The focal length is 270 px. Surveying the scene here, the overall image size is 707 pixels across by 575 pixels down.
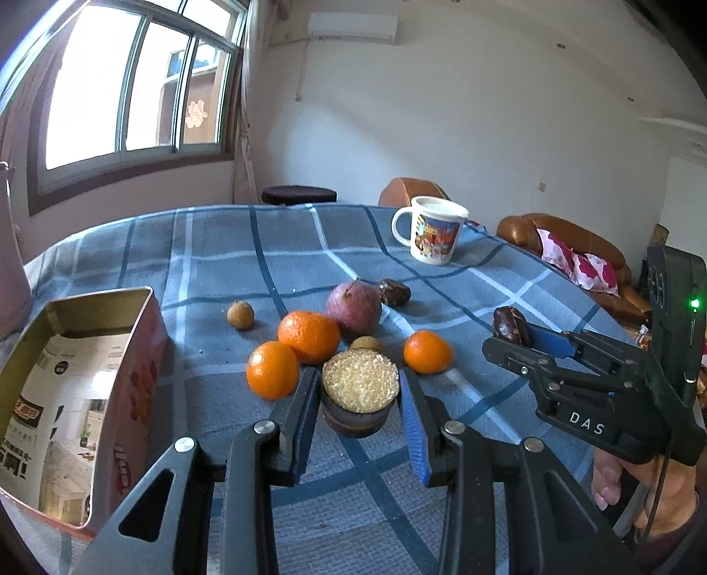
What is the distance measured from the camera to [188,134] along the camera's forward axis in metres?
1.418

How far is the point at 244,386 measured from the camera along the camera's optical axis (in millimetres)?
174

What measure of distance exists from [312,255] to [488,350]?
28.7cm

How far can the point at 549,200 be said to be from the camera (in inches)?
86.54

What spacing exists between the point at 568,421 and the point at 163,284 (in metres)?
0.389

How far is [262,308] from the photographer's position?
0.262 meters

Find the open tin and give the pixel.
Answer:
(103, 304)

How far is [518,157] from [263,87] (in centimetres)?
257.1

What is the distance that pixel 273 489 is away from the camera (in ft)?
0.378

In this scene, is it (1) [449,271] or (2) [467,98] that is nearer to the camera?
(1) [449,271]

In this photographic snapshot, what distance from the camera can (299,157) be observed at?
2.252 meters

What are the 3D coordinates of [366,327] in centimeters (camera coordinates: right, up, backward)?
(0.9, -1.9, -22.1)

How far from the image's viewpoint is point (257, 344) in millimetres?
215

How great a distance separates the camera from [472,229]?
0.493 metres

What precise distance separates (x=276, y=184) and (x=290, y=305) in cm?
251.4

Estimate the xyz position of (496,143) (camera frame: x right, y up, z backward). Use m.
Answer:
(1.339, 1.546, -2.008)

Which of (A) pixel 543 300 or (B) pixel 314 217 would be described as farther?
(B) pixel 314 217

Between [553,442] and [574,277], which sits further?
[574,277]
